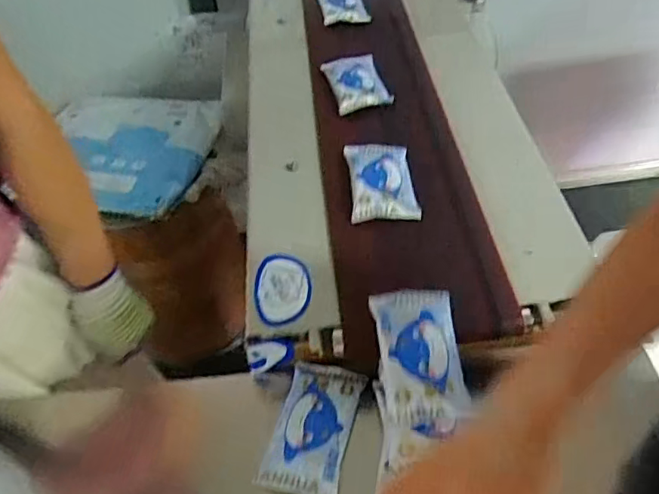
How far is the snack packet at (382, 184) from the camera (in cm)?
72.8
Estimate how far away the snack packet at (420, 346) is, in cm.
55.7
